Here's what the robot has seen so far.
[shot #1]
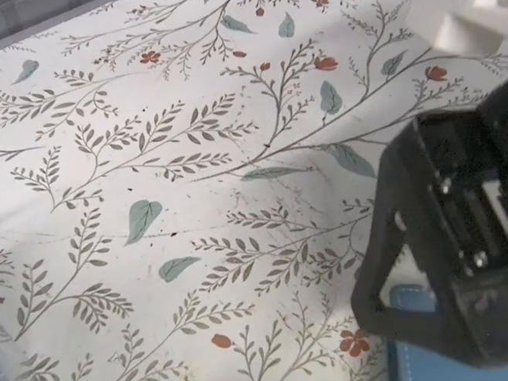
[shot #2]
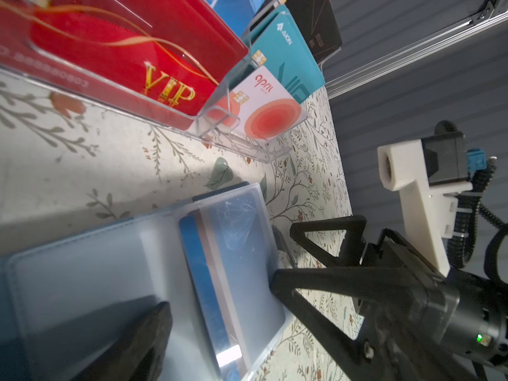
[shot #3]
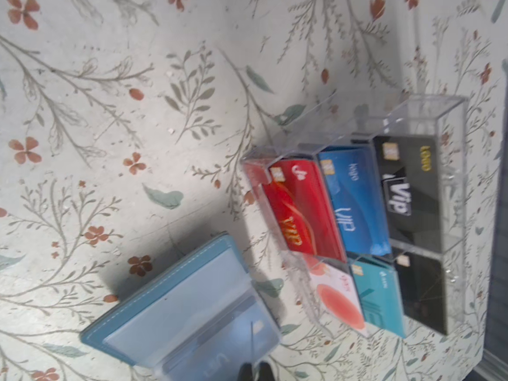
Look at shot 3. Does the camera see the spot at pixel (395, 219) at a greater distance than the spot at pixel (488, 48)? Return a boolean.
false
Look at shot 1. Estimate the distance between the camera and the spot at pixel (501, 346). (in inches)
5.5
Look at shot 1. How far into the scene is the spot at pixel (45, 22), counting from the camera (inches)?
17.7
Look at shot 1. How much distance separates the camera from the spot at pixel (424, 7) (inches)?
8.4
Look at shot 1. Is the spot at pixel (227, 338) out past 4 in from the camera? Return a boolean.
true
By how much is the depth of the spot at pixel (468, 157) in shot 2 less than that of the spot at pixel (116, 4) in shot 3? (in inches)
1.2
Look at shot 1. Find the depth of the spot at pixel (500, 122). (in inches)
6.0
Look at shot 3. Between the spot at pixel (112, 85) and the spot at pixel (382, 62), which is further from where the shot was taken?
spot at pixel (382, 62)
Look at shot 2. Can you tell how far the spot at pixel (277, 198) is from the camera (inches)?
9.4
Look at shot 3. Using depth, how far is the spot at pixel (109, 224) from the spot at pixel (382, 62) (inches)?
9.7
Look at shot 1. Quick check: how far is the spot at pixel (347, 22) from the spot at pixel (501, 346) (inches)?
12.4
